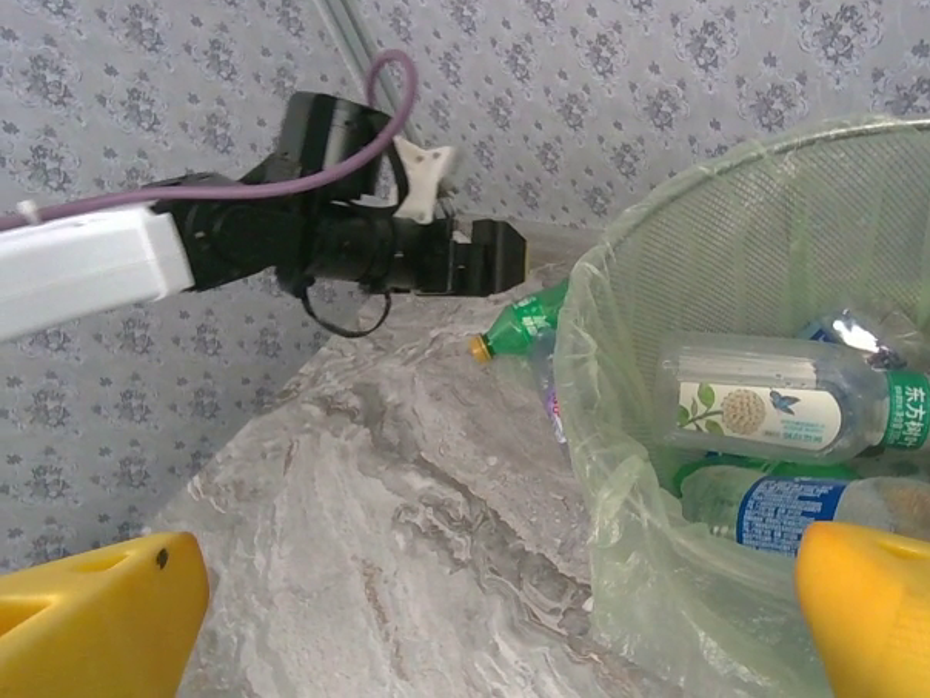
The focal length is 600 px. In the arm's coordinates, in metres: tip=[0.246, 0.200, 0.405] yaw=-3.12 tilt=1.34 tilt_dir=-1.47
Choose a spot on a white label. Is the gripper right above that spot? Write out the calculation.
White label: pixel (770, 406)
Going straight down, the gripper lands: below the image
Error right in the image ≈ 0.084 m
Error up in the image ≈ 0.158 m
Image right, in the arm's axes = (cos(yaw), sin(yaw)) = (cos(-3.12), sin(-3.12)) = (-1.000, -0.022)
Image up, in the arm's axes = (-sin(yaw), cos(yaw)) = (0.022, -1.000)
Move = error right × image right + error up × image up = 0.084 × (-1.000, -0.022) + 0.158 × (0.022, -1.000) = (-0.081, -0.160) m
Goal = tip + move = (0.246, 0.200) + (-0.081, -0.160) = (0.165, 0.040) m
Distance to move = √((-0.081)² + (-0.160)²) = 0.179 m
Lined up (within 0.02 m)? 0.179 ≥ 0.02, so no
